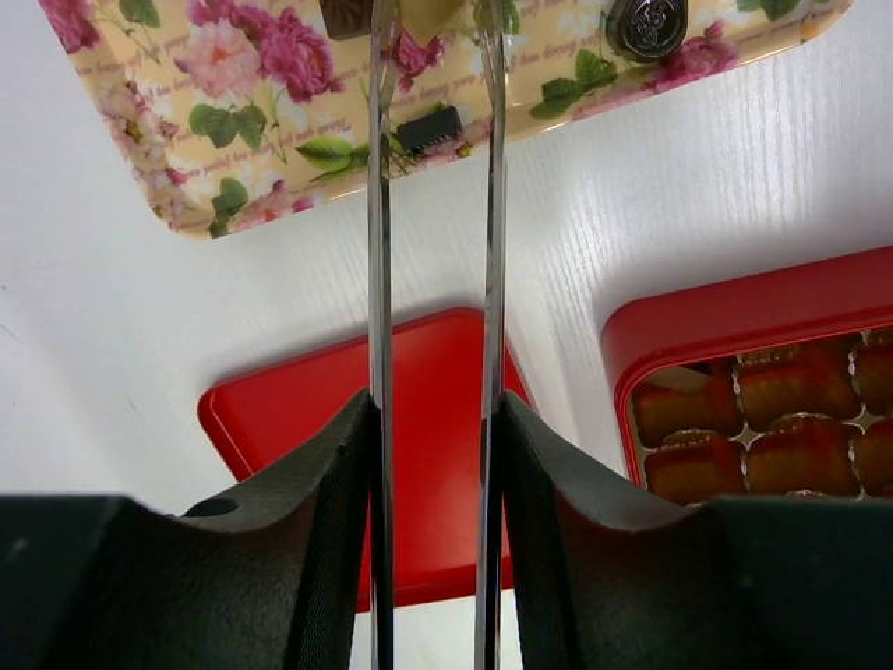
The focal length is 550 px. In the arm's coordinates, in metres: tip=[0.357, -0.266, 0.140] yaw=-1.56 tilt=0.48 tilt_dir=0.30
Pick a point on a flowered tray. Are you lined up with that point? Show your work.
Flowered tray: at (230, 105)
Going straight down, the gripper lands at: (475, 272)
Offset right in the image ≈ -0.110 m
Offset up in the image ≈ 0.073 m
Image right, in the arm's axes = (cos(yaw), sin(yaw)) = (cos(-1.56), sin(-1.56)) = (0.011, -1.000)
Image up, in the arm's axes = (-sin(yaw), cos(yaw)) = (1.000, 0.011)
Move = offset right × image right + offset up × image up = -0.110 × (0.011, -1.000) + 0.073 × (1.000, 0.011) = (0.072, 0.111) m
Goal = tip + move = (0.357, -0.266) + (0.072, 0.111) = (0.429, -0.155) m
Distance to move = √(0.072² + 0.111²) = 0.132 m
Lined up (within 0.02 m)? 0.132 ≥ 0.02, so no
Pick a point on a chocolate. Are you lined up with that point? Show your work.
Chocolate: at (357, 24)
Going straight down, the gripper lands at: (475, 272)
Offset right in the image ≈ -0.049 m
Offset up in the image ≈ 0.103 m
Image right, in the arm's axes = (cos(yaw), sin(yaw)) = (cos(-1.56), sin(-1.56)) = (0.011, -1.000)
Image up, in the arm's axes = (-sin(yaw), cos(yaw)) = (1.000, 0.011)
Move = offset right × image right + offset up × image up = -0.049 × (0.011, -1.000) + 0.103 × (1.000, 0.011) = (0.102, 0.050) m
Goal = tip + move = (0.357, -0.266) + (0.102, 0.050) = (0.459, -0.216) m
Distance to move = √(0.102² + 0.050²) = 0.114 m
Lined up (within 0.02 m)? 0.114 ≥ 0.02, so no
